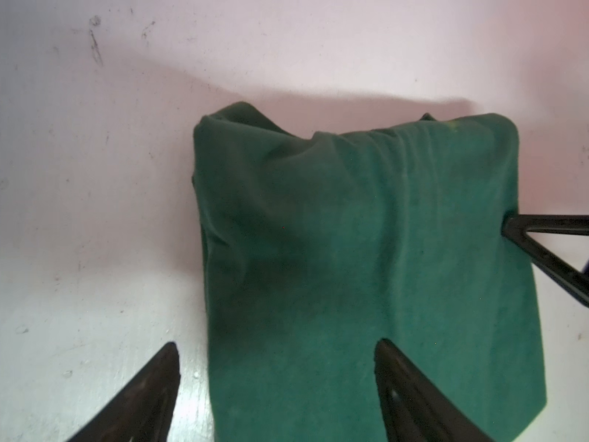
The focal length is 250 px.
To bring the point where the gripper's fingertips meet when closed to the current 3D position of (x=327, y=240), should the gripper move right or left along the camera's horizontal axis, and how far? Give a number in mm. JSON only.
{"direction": "right", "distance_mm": 26}

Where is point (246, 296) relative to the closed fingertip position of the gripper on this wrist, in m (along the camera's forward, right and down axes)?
(0.038, -0.018, -0.011)

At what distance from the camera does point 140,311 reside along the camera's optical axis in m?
0.13

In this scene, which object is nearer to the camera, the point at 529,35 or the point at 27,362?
the point at 27,362

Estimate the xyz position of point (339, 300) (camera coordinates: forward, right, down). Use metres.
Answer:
(0.145, 0.025, 0.042)

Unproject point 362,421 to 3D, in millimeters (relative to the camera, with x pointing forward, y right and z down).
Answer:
(154, 40, 113)

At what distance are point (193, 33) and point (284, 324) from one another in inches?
6.50

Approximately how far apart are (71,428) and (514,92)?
42.3 centimetres

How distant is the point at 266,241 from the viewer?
0.435ft

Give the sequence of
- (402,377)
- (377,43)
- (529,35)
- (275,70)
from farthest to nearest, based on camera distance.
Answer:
(529,35)
(377,43)
(275,70)
(402,377)

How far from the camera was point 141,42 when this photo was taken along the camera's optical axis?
0.13 m

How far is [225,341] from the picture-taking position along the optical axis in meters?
0.13

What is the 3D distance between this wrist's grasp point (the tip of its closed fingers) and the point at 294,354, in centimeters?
5.0

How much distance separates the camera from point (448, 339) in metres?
0.18

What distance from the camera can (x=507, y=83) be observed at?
26.1 centimetres

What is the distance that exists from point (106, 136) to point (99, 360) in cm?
11.0

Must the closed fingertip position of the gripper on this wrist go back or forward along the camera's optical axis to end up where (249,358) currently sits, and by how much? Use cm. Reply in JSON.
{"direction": "forward", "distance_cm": 3.9}

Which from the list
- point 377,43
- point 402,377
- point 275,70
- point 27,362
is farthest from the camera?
point 377,43

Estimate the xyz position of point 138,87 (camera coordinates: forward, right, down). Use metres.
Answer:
(0.128, -0.086, -0.069)

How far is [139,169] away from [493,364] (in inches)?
11.10

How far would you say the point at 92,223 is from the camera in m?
0.12

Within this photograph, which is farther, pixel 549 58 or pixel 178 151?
pixel 549 58

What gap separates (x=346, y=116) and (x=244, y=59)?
0.257 ft

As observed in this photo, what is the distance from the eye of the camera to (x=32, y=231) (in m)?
0.11

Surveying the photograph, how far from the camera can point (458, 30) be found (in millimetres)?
232

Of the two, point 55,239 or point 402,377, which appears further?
point 55,239

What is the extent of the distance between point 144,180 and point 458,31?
28.6 cm
